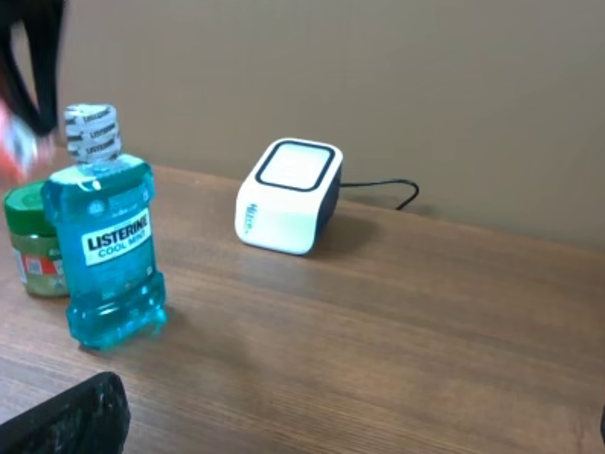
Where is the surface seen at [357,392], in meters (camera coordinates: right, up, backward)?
(0.040, -0.118, -0.353)

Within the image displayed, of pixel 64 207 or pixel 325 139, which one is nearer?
pixel 64 207

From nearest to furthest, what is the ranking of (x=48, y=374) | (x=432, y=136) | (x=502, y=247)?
(x=48, y=374) → (x=502, y=247) → (x=432, y=136)

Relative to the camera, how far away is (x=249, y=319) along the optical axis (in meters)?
0.427

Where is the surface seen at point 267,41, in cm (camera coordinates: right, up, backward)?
(-4.3, 23.8, -63.9)

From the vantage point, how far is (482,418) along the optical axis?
331 mm

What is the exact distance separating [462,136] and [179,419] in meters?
0.447

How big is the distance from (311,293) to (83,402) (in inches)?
15.04

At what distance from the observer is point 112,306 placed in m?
0.381

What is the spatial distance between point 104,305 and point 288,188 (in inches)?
8.46

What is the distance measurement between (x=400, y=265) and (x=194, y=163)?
0.380 meters

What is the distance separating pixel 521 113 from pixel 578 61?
81 mm

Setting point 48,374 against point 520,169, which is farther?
point 520,169

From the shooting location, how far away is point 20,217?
0.412 m

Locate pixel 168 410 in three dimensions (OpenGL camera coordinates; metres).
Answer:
(-0.086, -0.120, -0.338)

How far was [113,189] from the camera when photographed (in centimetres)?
35.0

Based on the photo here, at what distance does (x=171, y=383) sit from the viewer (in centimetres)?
36.1

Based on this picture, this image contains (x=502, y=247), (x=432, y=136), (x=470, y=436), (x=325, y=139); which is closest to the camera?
(x=470, y=436)

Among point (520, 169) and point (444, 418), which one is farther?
point (520, 169)

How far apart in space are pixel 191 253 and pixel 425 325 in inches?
9.75

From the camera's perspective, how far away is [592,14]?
0.488m

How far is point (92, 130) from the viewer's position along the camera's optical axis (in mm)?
337

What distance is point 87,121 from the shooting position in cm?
33.4
